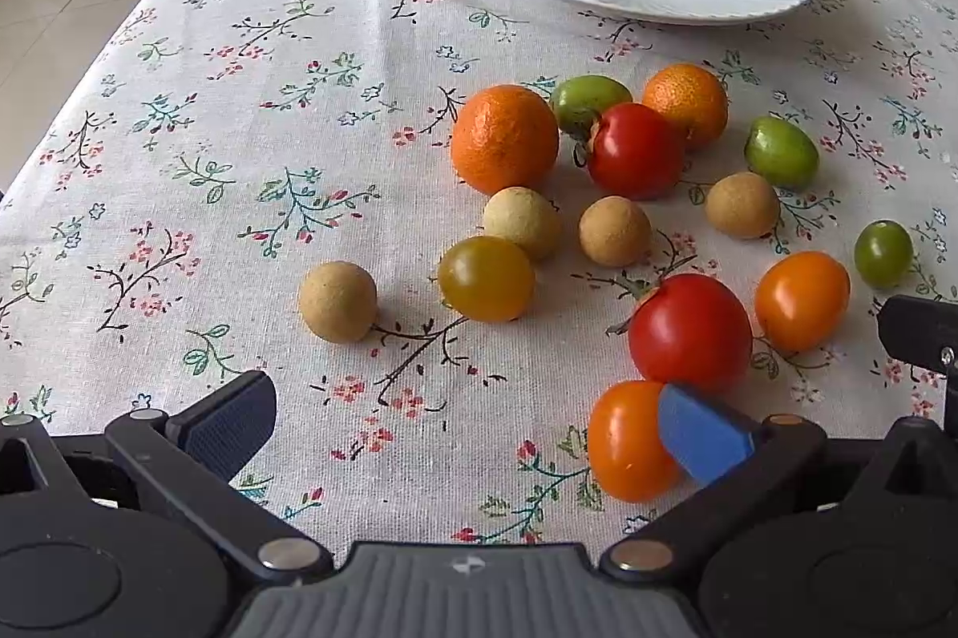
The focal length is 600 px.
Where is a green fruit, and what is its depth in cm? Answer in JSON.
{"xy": [588, 101], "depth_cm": 23.0}
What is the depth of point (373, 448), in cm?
17.1
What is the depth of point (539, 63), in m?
0.275
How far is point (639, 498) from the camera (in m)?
0.149
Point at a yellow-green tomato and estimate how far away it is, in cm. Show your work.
Position in the image: (485, 277)
Opposite edges: (437, 279), (535, 279)
Apparent span = 535 - 437 = 98 px
Actual span ≈ 3.1 cm
Depth = focal length · actual span / apparent span = 600 · 3.1 / 98 = 19.0 cm
